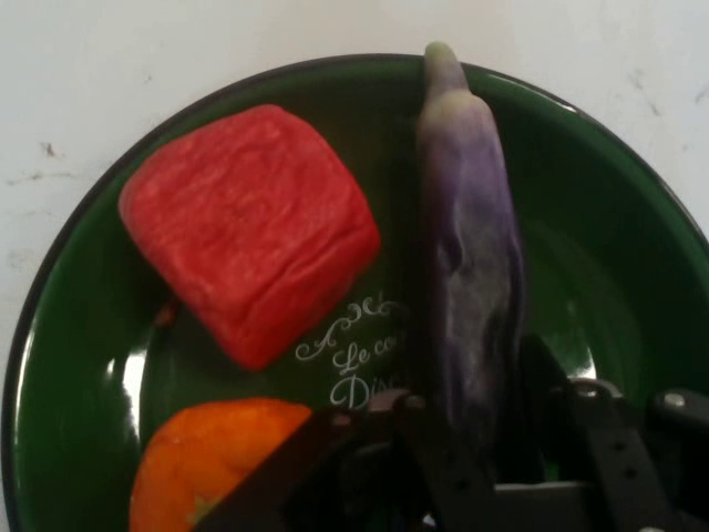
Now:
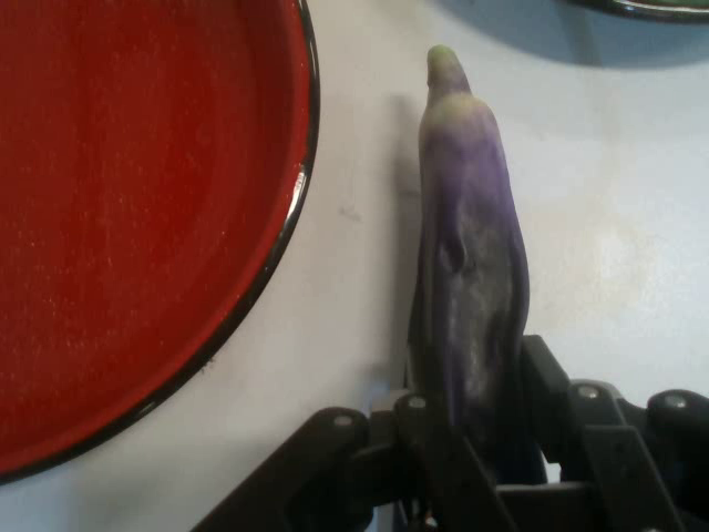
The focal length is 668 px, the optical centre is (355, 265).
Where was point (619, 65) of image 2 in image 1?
out of view
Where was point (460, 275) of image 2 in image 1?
moved
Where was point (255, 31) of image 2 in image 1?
out of view
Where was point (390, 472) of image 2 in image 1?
moved
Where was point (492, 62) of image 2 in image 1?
out of view
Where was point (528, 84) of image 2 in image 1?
out of view
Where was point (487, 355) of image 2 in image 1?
moved
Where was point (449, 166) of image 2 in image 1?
moved
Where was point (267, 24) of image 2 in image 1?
out of view
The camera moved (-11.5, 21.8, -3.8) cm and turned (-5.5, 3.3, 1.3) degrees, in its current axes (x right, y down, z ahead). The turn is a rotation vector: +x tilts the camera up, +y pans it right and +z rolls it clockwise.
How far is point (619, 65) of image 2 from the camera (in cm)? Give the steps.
Match in image 1: out of view, so can't triangulate
Estimated depth: about 24.3 cm
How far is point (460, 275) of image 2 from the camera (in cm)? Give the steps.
Match in image 1: it moved, so can't triangulate
Estimated depth: about 16.6 cm
